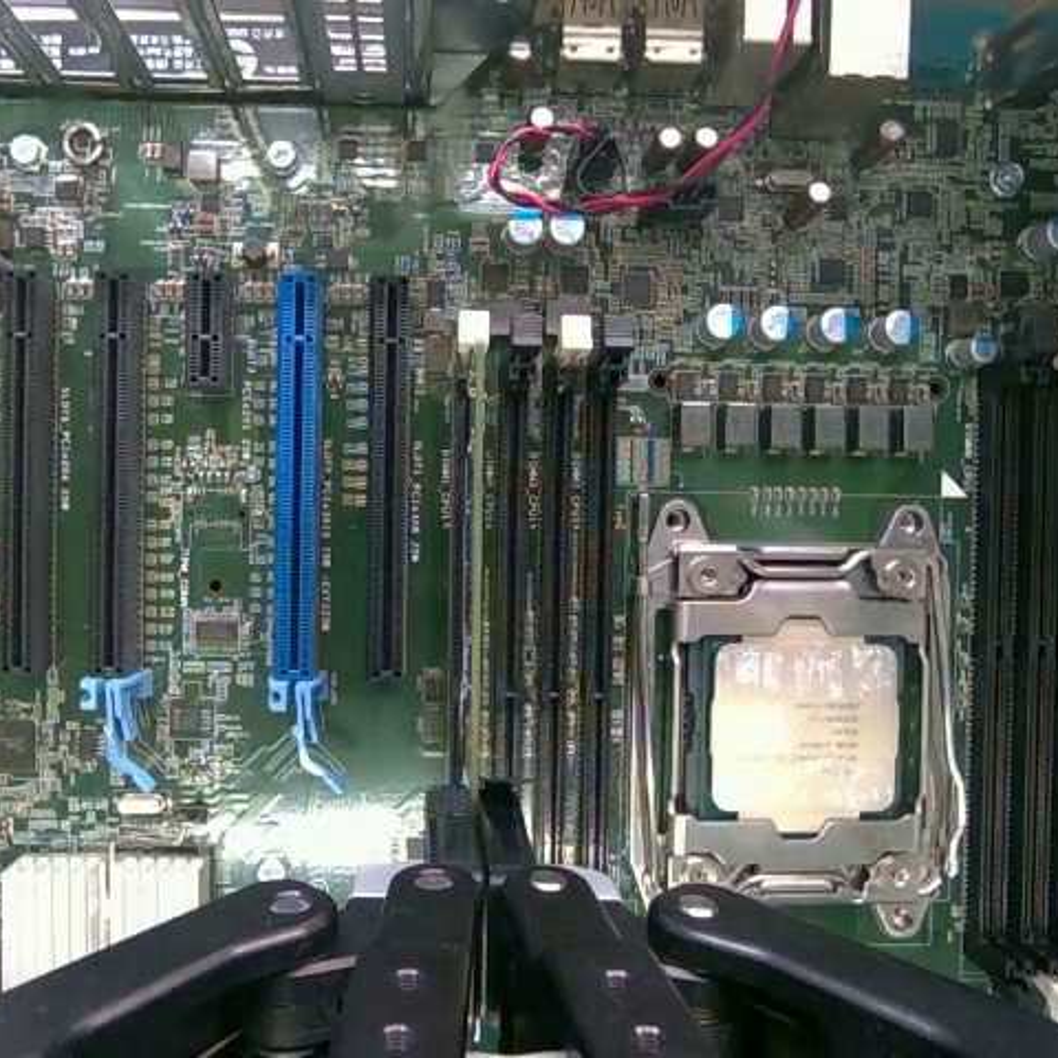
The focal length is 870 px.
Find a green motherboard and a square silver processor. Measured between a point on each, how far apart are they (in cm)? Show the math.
Green motherboard: at (236, 774), depth ≈ 20.2 cm
Square silver processor: at (805, 741), depth ≈ 19.9 cm
Gap in the image plane ≈ 13.2 cm
Depth gap = 20.2 - 19.9 = 0.3 cm
Distance = sqrt(gap in the image plane^2 + depth gap^2) = sqrt(13.2^2 + 0.3^2) = 13.2 cm
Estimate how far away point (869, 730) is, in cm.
19.9
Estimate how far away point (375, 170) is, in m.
0.202
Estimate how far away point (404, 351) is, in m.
0.199
